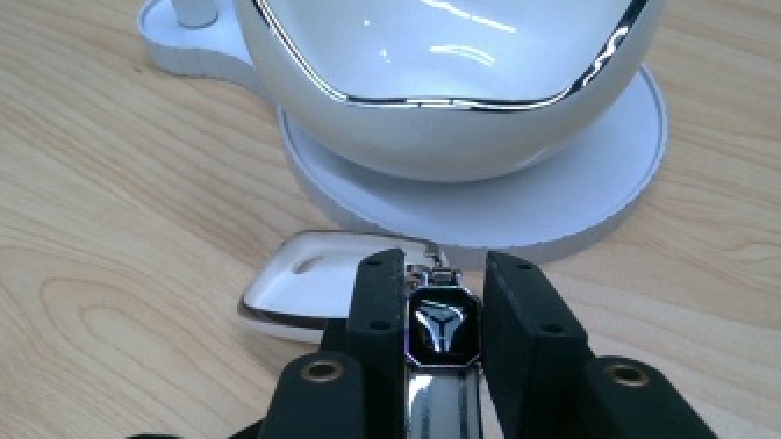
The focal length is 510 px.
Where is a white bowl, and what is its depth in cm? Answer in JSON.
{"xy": [491, 110], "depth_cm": 13.4}
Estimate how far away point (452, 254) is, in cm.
18.5
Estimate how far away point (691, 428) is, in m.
0.06
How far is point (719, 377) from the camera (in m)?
0.17
